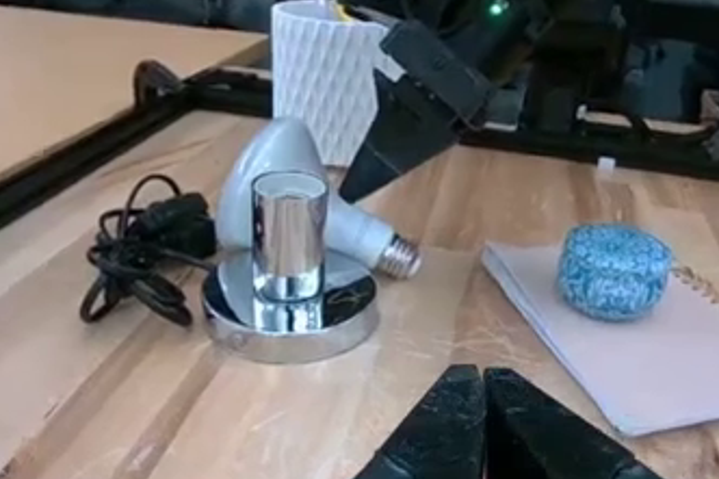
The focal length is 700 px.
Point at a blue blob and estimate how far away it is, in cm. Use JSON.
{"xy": [613, 261], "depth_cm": 38.6}
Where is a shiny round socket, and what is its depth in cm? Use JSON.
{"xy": [286, 191], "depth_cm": 35.5}
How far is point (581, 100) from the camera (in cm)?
66.7
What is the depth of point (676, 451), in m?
0.325
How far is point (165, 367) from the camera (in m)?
0.353
